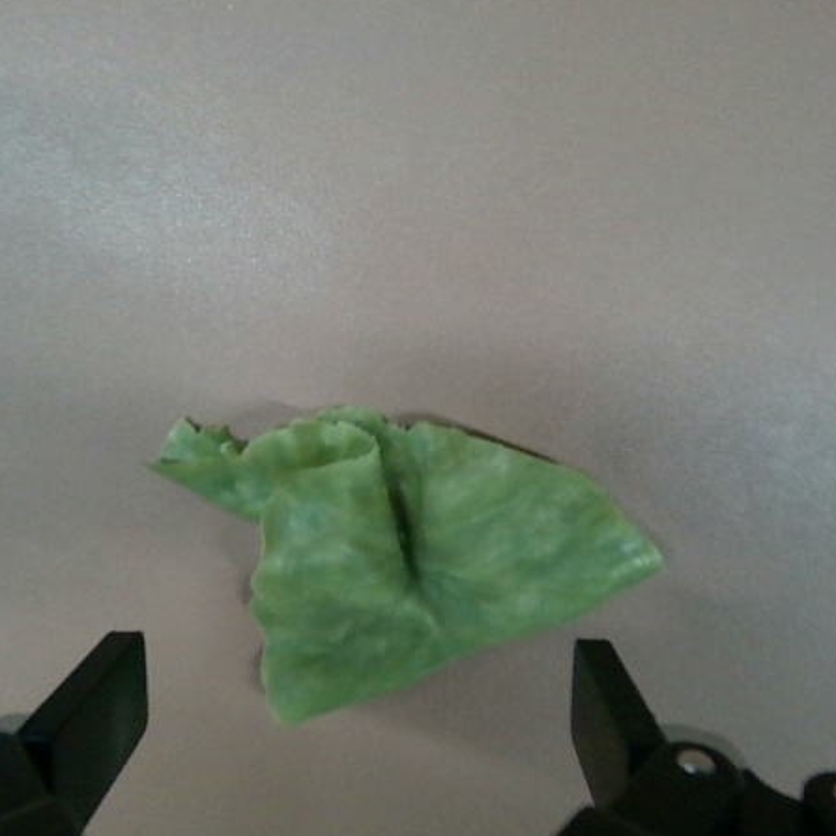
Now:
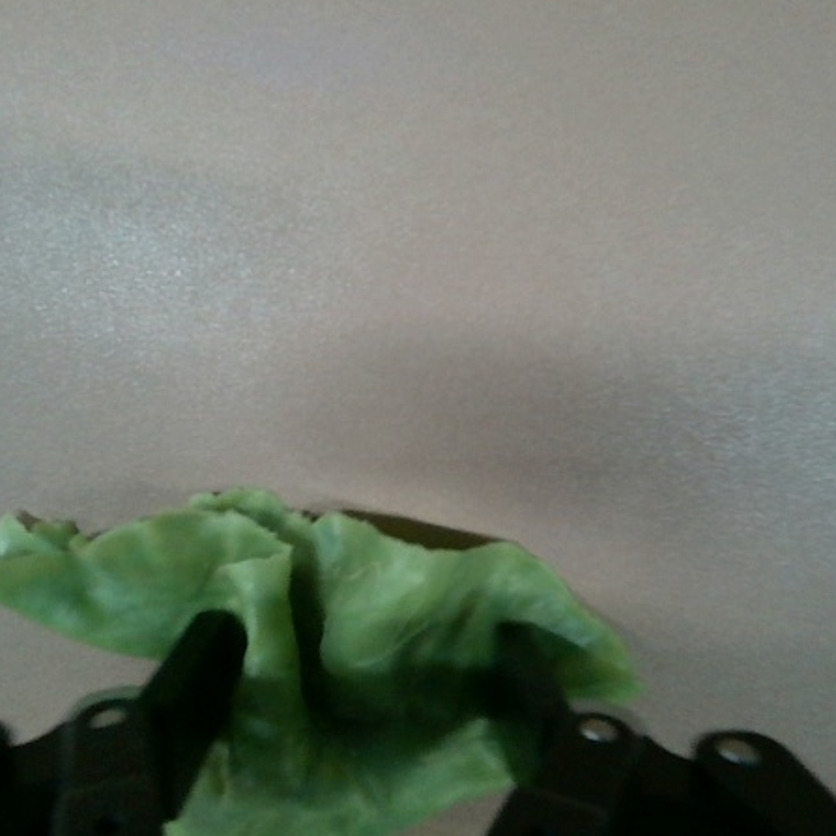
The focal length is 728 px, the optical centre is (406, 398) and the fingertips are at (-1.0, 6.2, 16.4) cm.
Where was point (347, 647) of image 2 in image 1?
[441, 514]
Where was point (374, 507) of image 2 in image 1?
[455, 420]
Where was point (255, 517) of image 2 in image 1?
[361, 425]
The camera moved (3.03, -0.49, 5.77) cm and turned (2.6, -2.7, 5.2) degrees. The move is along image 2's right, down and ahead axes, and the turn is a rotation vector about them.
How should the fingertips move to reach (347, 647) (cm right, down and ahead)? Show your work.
Match in image 1: (441, 514)
Lens distortion: small
Without the rotation = (441, 514) rotated by (-2.6, 2.7, -5.2) degrees = (488, 543)
Parallax in x = 488 - 347 = 141 px
Pixels from centre = 488 - 406 = 82 px
Depth = (focal length * move right - pixels from centre * move ahead) / parallax = (728 * 3.03 - 82 * 5.77) / 141 = (2205.84 - 473.14) / 141 = 1732.7 / 141 = 12.3 cm
Right of the camera = (x - centre x) * depth / focal length = (347 - 406) * 12.3 / 728 = -1.0 cm
Down from the camera = (y - centre y) * depth / focal length = (647 - 398) * 12.3 / 728 = 4.2 cm
From the fingertips = (right, down, depth) - fingertips = (-1.0, 4.2, 12.3) - (-1.0, 6.2, 16.4) = (0.0, -2.0, -4.1) cm
Would the fingertips close on that exact spot? no
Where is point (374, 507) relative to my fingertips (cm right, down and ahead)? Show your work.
Match in image 1: (455, 420)
Lens distortion: small
Without the rotation = (455, 420) rotated by (-2.6, 2.7, -5.2) degrees = (493, 447)
Parallax in x = 493 - 374 = 119 px
Pixels from centre = 493 - 406 = 87 px
Depth = (focal length * move right - pixels from centre * move ahead) / parallax = (728 * 3.03 - 87 * 5.77) / 119 = (2205.84 - 501.99) / 119 = 1703.85 / 119 = 14.3 cm
Right of the camera = (x - centre x) * depth / focal length = (374 - 406) * 14.3 / 728 = -0.6 cm
Down from the camera = (y - centre y) * depth / focal length = (507 - 398) * 14.3 / 728 = 2.1 cm
From the fingertips = (right, down, depth) - fingertips = (-0.6, 2.1, 14.3) - (-1.0, 6.2, 16.4) = (0.4, -4.1, -2.1) cm
Would the fingertips close on that exact spot? no
